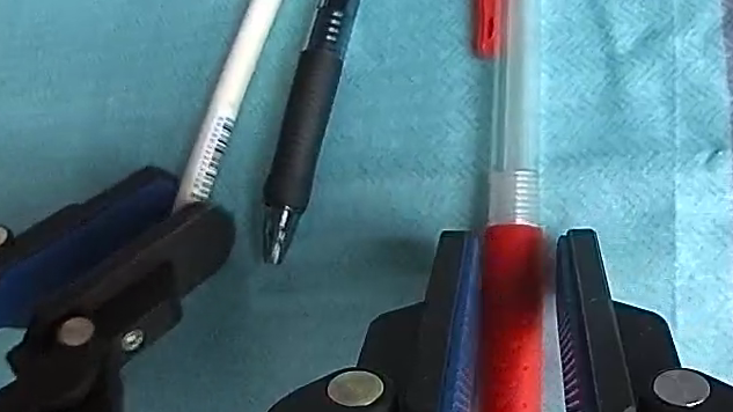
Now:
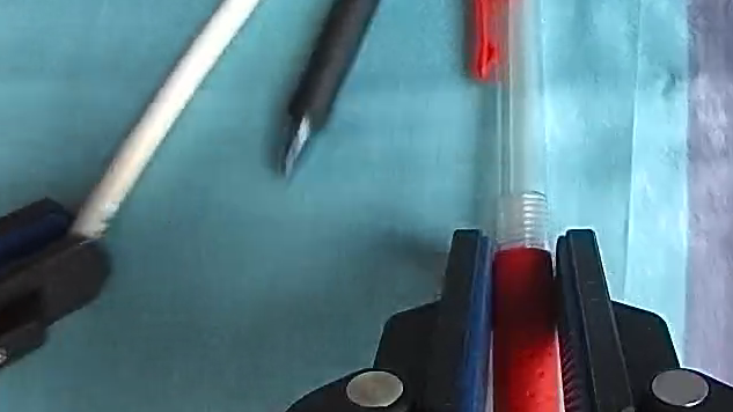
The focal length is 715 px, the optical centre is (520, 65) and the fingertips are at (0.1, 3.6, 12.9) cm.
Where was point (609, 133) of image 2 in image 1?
[649, 211]
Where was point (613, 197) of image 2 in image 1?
[657, 278]
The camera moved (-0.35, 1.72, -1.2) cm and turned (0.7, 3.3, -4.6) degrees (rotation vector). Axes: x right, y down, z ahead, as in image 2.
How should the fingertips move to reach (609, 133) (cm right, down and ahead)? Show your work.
In image 1: (649, 211)
Lens distortion: small
With the camera's turn undone = (649, 211) rotated by (-0.7, -3.3, 4.6) degrees = (595, 227)
Parallax in y = 227 - 133 = 94 px
Pixels from centre = 227 - 65 = 162 px
Depth = (focal length * move down - pixels from centre * move ahead) / parallax = (715 * 1.72 - 162 * (-1.2)) / 94 = (1229.8 - (-194.4)) / 94 = 1424.2 / 94 = 15.2 cm
Right of the camera = (x - centre x) * depth / focal length = (609 - 520) * 15.2 / 715 = 1.9 cm
Down from the camera = (y - centre y) * depth / focal length = (133 - 65) * 15.2 / 715 = 1.4 cm
Offset = (right, down, depth) - fingertips = (1.9, 1.4, 15.2) - (0.1, 3.6, 12.9) = (1.8, -2.2, 2.3) cm
Would the fingertips close on that exact spot? no
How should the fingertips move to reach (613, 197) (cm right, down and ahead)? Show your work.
In image 1: (657, 278)
Lens distortion: too large to triangulate
Depth ~ 13.9 cm
Right of the camera = (x - centre x) * depth / focal length = (613 - 520) * 13.9 / 715 = 1.8 cm
Down from the camera = (y - centre y) * depth / focal length = (197 - 65) * 13.9 / 715 = 2.6 cm
Offset = (right, down, depth) - fingertips = (1.8, 2.6, 13.9) - (0.1, 3.6, 12.9) = (1.7, -1.0, 1.0) cm
Would the fingertips close on that exact spot? maybe
